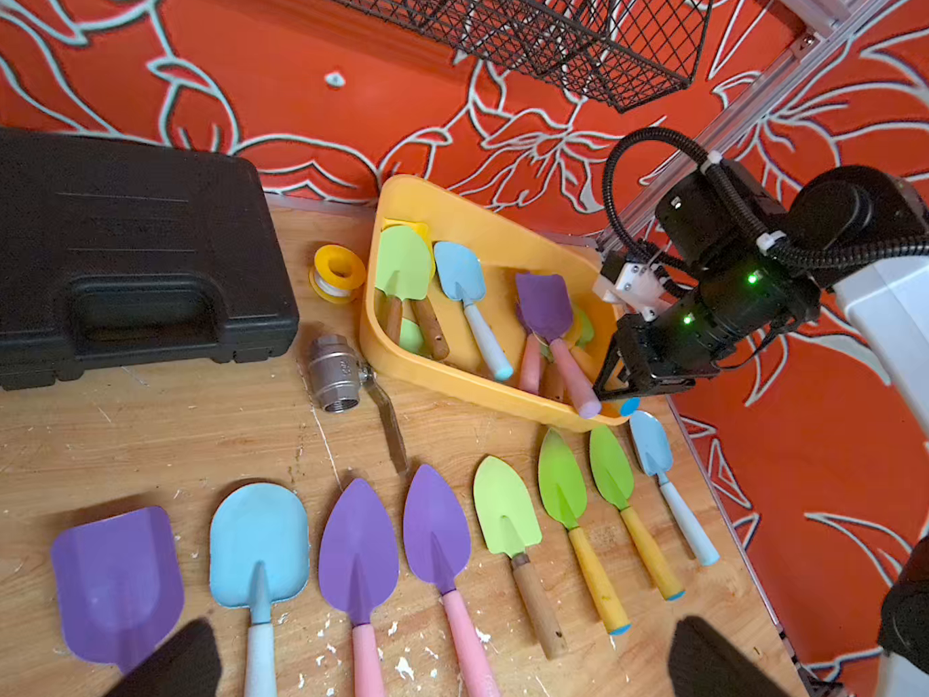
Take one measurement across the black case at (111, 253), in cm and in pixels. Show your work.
Actual size ~ 18.8 cm
Opposite edges: (109, 140), (113, 365)
Size in the image = sqrt((113 - 109)**2 + (365 - 140)**2) = 225 px
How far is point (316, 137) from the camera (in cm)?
51.6
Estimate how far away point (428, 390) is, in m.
0.52
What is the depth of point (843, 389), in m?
0.61
